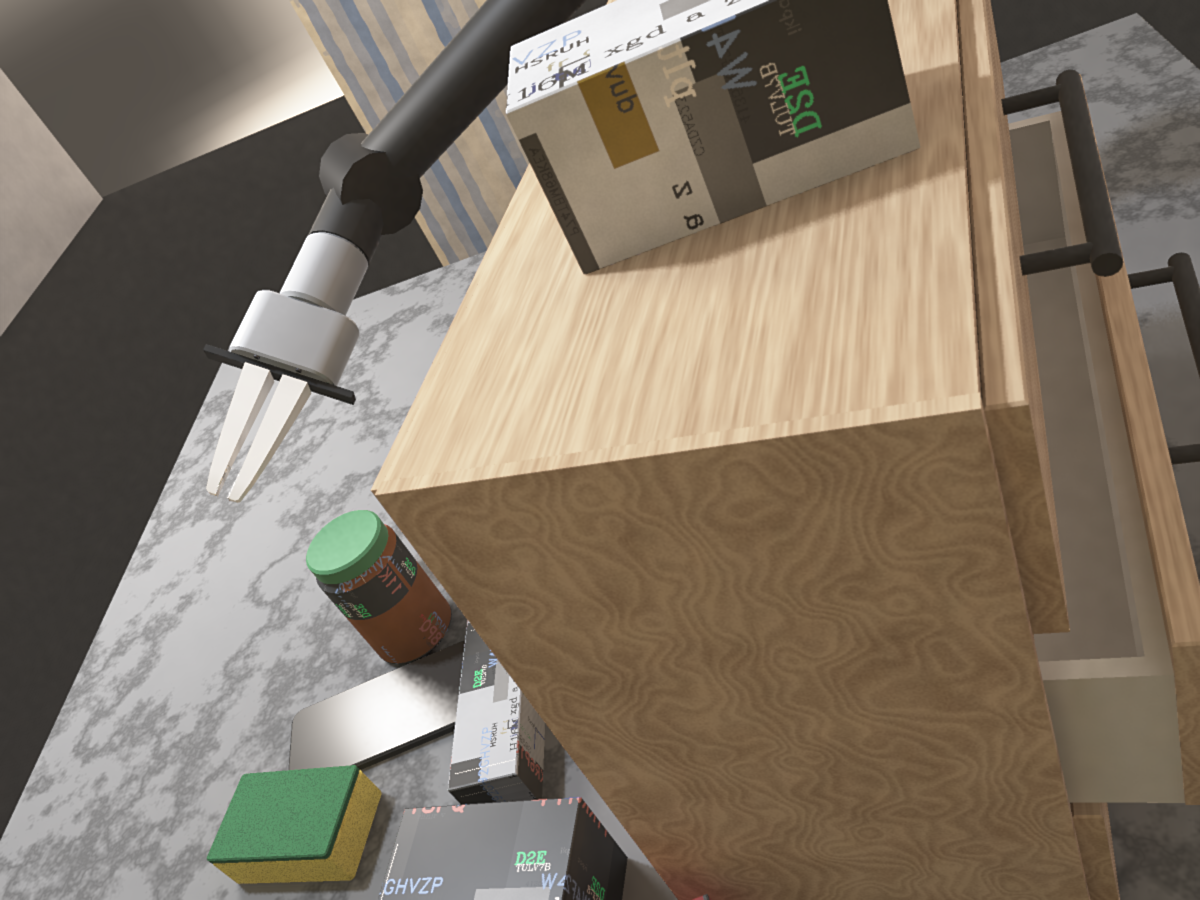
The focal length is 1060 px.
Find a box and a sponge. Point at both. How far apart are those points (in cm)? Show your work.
Box: pixel (702, 112), depth: about 37.8 cm
Sponge: pixel (296, 826), depth: about 70.0 cm
Offset across the image: about 44.0 cm
Depth offset = 70.0 - 37.8 = 32.2 cm
Total distance = sqrt(offset across the image^2 + depth offset^2) = sqrt(44.0^2 + 32.2^2) = 54.5 cm
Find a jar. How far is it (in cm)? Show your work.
Pixel: (379, 586)
Edge pixels: (327, 525), (433, 647)
Apparent size = sqrt((433 - 327)^2 + (647 - 525)^2) = 162 px
Actual size: about 12.4 cm
Depth = focal length * actual size / apparent size = 1060 * 12.4 / 162 = 81.1 cm
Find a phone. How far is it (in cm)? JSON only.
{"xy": [380, 715], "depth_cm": 78.4}
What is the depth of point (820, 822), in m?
0.465
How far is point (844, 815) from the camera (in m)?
0.456
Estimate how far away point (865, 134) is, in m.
0.385
